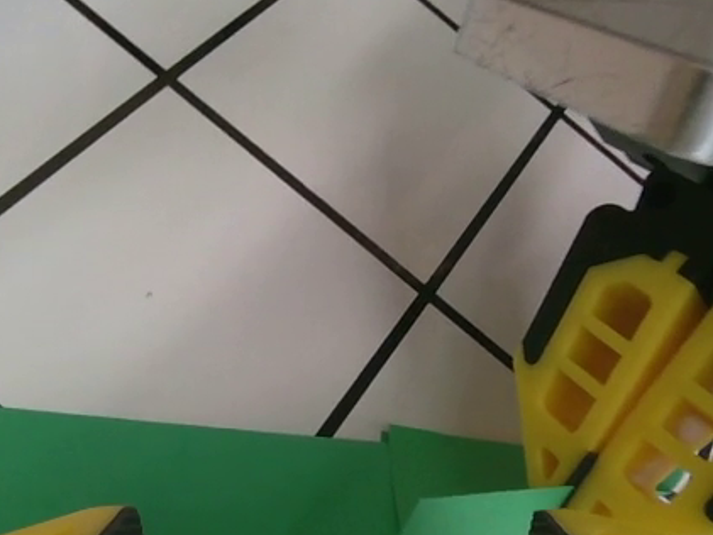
Input: what is distance of the point at <39, 119> to the camera
Answer in a sentence.
Output: The depth is 17.8 cm.
Input: what is distance of the point at <590, 430> to the camera
Answer in a sentence.
Output: The depth is 13.7 cm.
Input: what is distance of the point at <58, 430> to the camera
Answer in a sentence.
Output: The depth is 14.7 cm.
Input: what is distance of the point at <364, 452> to the camera
Answer in a sentence.
Output: The depth is 17.1 cm.
Input: what is distance of the point at <478, 476> to the camera
Answer in a sentence.
Output: The depth is 17.9 cm.
